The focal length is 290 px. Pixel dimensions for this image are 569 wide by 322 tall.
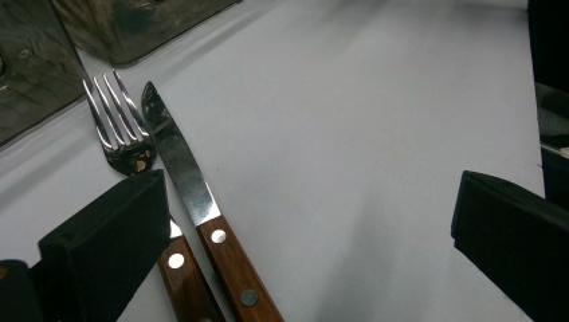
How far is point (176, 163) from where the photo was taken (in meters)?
0.15

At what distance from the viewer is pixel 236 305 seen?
0.11m

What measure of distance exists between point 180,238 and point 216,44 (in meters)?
0.16

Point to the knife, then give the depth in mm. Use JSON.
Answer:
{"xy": [181, 167], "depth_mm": 146}

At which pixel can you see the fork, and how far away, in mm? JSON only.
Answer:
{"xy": [120, 140], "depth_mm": 153}

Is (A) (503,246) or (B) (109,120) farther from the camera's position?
(B) (109,120)

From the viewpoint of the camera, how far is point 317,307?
117mm

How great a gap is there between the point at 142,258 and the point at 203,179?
7.3 cm

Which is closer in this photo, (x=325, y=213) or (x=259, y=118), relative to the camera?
(x=325, y=213)

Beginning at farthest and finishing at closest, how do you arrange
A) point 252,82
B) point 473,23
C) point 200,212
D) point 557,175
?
1. point 473,23
2. point 557,175
3. point 252,82
4. point 200,212

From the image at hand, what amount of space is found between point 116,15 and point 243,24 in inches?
4.14

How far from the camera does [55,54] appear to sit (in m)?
0.15

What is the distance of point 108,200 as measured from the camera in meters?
0.07

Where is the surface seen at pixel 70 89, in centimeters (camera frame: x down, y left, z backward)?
(-4.1, 12.2, -16.5)

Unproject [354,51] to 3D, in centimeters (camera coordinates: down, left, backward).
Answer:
(-9.1, -5.9, -24.3)

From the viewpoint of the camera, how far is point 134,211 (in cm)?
6.8

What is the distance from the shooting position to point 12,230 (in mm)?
122

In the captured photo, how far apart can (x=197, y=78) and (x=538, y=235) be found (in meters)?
0.19

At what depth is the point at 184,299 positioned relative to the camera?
0.10m
